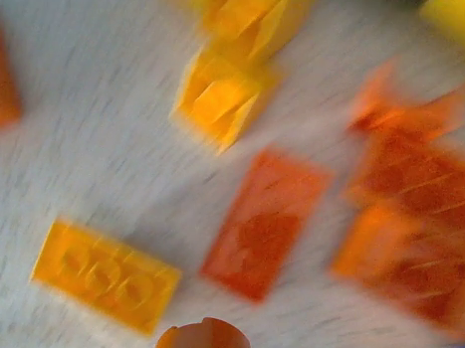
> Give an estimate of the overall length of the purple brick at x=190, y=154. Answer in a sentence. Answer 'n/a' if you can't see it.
n/a
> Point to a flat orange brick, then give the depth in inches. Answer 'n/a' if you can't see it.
x=267, y=225, 6.6 inches
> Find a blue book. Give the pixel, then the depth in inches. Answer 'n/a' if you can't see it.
n/a
